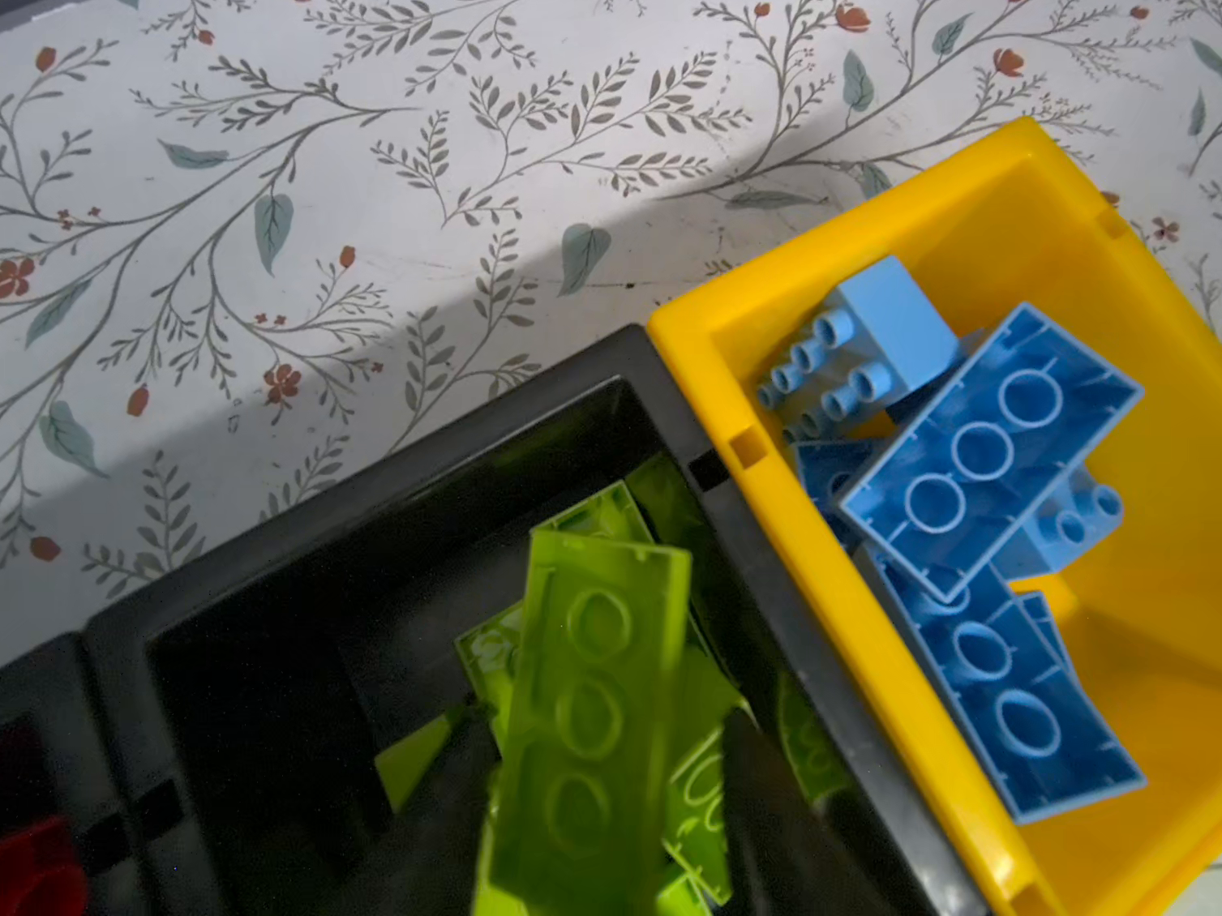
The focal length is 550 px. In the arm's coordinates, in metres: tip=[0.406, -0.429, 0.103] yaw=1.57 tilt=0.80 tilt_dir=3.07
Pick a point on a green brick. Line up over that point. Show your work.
Green brick: pixel (597, 718)
Where the gripper would land: (599, 737)
Gap right in the image ≈ -0.001 m
Gap up in the image ≈ 0.003 m
Image right, in the arm's axes = (cos(yaw), sin(yaw)) = (cos(1.57), sin(1.57)) = (0.001, 1.000)
Image up, in the arm's axes = (-sin(yaw), cos(yaw)) = (-1.000, 0.001)
Move = gap right · image right + gap up · image up = -0.001 · (0.001, 1.000) + 0.003 · (-1.000, 0.001) = (-0.003, -0.001) m
New position = tip + move = (0.406, -0.429) + (-0.003, -0.001) = (0.403, -0.430) m
Distance to move = √((-0.003)² + (-0.001)²) = 0.003 m
Already lined up (within 0.02 m)? 0.003 < 0.02, so yes
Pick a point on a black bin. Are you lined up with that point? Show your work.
Black bin: pixel (370, 524)
Where the gripper would land: (599, 737)
Gap right in the image ≈ -0.045 m
Gap up in the image ≈ 0.035 m
Image right, in the arm's axes = (cos(yaw), sin(yaw)) = (cos(1.57), sin(1.57)) = (0.001, 1.000)
Image up, in the arm's axes = (-sin(yaw), cos(yaw)) = (-1.000, 0.001)
Move = gap right · image right + gap up · image up = -0.045 · (0.001, 1.000) + 0.035 · (-1.000, 0.001) = (-0.035, -0.045) m
New position = tip + move = (0.406, -0.429) + (-0.035, -0.045) = (0.371, -0.474) m
Distance to move = √((-0.035)² + (-0.045)²) = 0.057 m
Lined up (within 0.02 m)? 0.057 ≥ 0.02, so no
